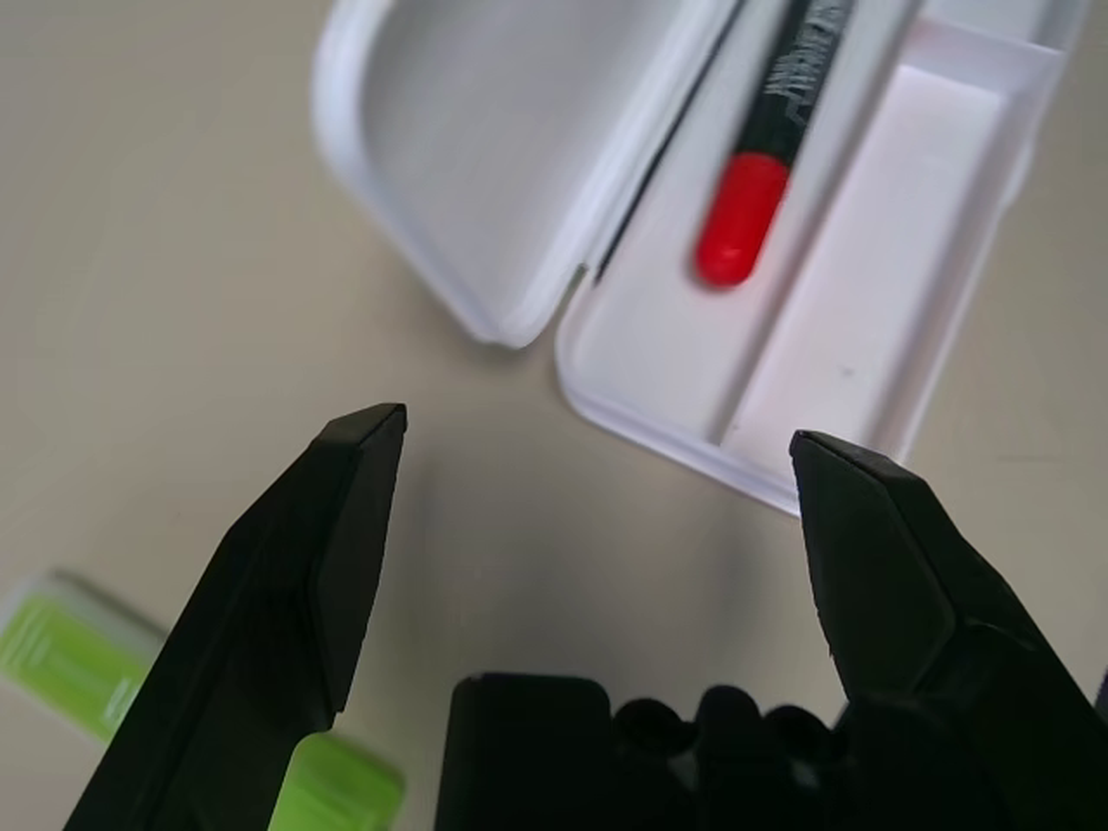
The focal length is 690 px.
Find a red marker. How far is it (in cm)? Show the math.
Pixel: (762, 173)
Endpoints: (745, 129), (798, 149)
Span in the image = √((798 − 745)² + (149 − 129)²) = 57 px
Physical span ≈ 1.5 cm
Depth = focal length × physical span ÷ span in the image = 690 × 1.5 ÷ 57 = 18.2 cm
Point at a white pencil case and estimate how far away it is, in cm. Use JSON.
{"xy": [504, 156], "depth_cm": 14.6}
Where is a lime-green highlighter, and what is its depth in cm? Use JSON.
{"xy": [70, 667], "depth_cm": 16.3}
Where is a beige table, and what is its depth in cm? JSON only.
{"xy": [173, 260], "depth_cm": 20.2}
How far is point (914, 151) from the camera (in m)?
0.18
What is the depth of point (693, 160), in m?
0.19
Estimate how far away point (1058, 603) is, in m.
0.15
